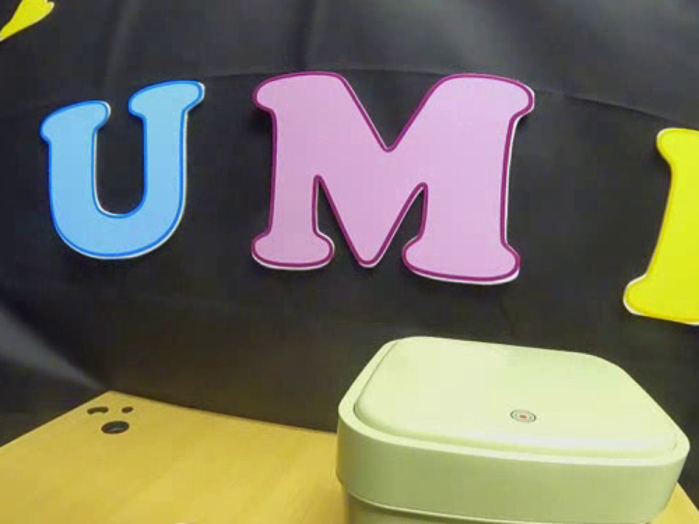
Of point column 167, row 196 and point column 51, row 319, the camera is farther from point column 51, row 319.
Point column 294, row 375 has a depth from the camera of 674 mm.
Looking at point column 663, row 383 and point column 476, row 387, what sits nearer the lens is point column 476, row 387.
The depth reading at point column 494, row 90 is 490 mm.
